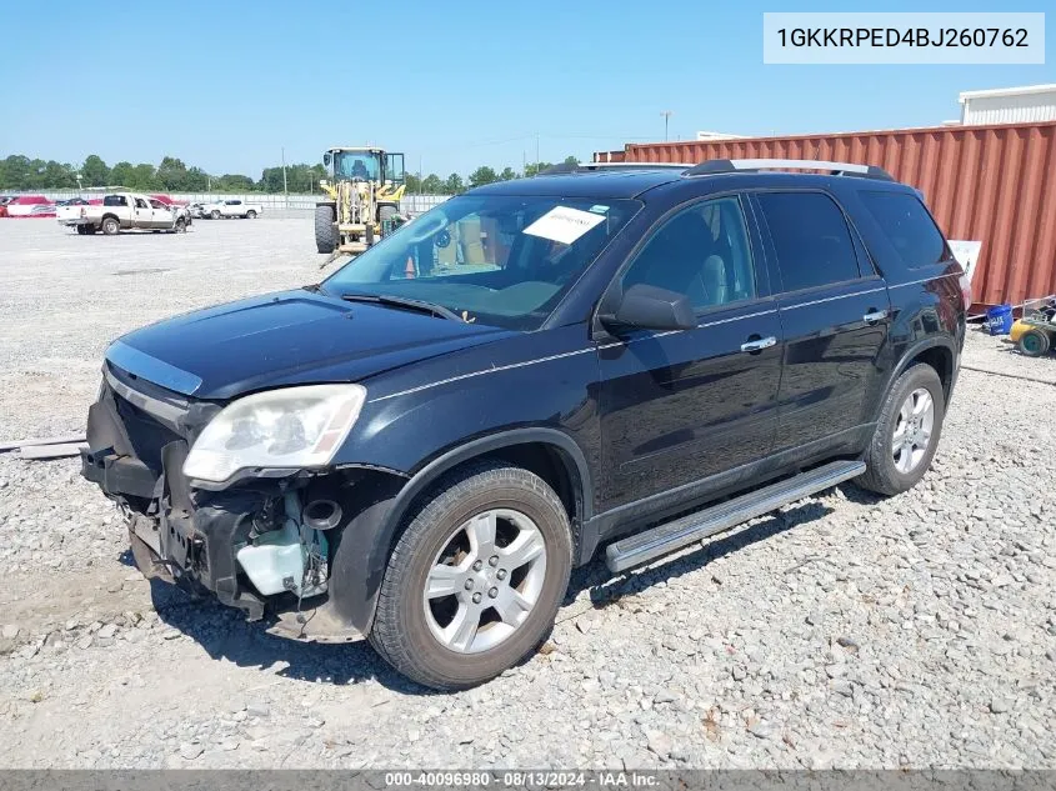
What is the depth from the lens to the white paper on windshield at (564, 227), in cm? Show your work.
Opposite edges: (523, 233), (605, 217)
Actual size across the line of sight: about 37.2 cm
Size in the image = sqrt((605 - 523)^2 + (233 - 217)^2) = 84 px
Focal length: about 890 px
Distance = focal length * actual size / size in the image = 890 * 37.2 / 84 = 394.1 cm
